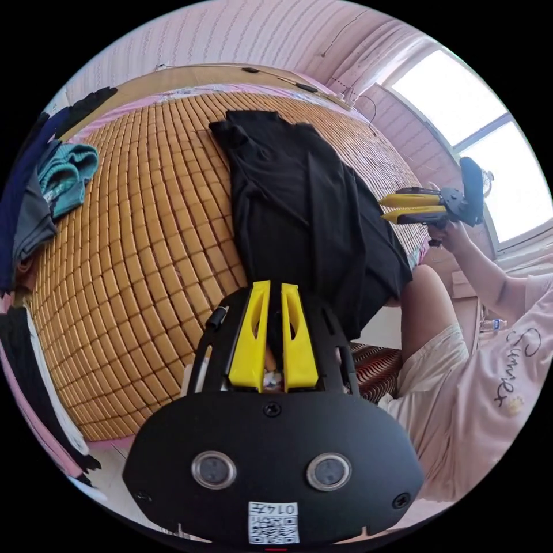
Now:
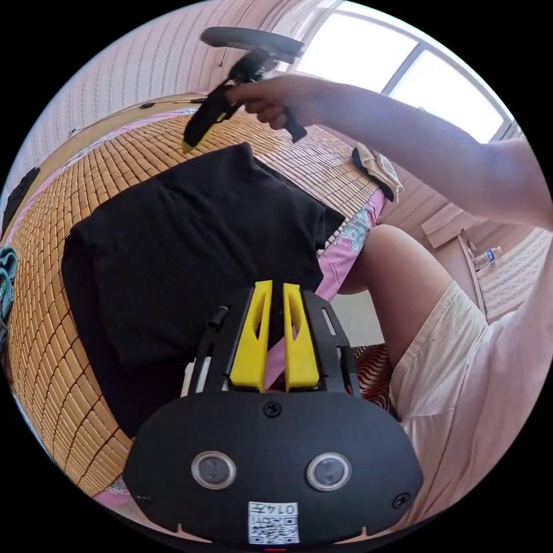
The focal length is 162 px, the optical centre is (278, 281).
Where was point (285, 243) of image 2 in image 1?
[379, 259]
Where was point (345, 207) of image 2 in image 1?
[409, 244]
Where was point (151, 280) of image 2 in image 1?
[312, 251]
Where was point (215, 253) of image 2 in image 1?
[348, 250]
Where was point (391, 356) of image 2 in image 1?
[404, 354]
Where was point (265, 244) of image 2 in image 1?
[371, 256]
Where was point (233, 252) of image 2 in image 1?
[356, 254]
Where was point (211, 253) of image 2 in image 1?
[346, 249]
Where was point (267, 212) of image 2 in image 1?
[373, 234]
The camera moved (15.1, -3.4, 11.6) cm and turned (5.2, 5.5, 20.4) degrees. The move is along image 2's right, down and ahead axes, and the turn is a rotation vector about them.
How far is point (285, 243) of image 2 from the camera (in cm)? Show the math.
In image 1: (379, 259)
Lens distortion: too large to triangulate
Estimated depth ≈ 21.2 cm
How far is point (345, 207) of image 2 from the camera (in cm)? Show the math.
In image 1: (409, 244)
Lens distortion: too large to triangulate
Estimated depth ≈ 32.7 cm
